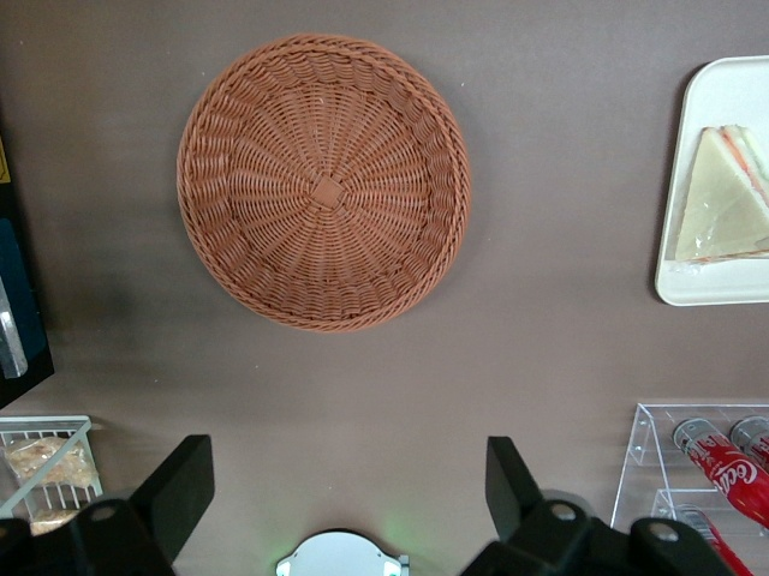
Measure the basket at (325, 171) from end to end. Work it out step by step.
True size ≈ 28.8 cm
Edges: (323, 35), (323, 330)
Size in pixels = 330 - 35 = 295 px
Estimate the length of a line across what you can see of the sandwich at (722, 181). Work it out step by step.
True size ≈ 13.8 cm
Edges: (722, 127), (722, 258)
Size in pixels = 258 - 127 = 131 px
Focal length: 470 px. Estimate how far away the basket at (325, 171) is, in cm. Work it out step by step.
Depth = focal length · true size / size in pixels = 470 · 28.8 / 295 = 45.9 cm
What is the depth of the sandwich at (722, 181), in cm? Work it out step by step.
Depth = focal length · true size / size in pixels = 470 · 13.8 / 131 = 49.5 cm
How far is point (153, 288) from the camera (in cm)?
55.7
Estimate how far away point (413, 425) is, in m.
0.624
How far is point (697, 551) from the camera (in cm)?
9.1
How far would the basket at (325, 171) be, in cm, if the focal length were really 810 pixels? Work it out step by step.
Depth = focal length · true size / size in pixels = 810 · 28.8 / 295 = 79.1 cm
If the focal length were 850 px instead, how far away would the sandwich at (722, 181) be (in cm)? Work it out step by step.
Depth = focal length · true size / size in pixels = 850 · 13.8 / 131 = 89.5 cm
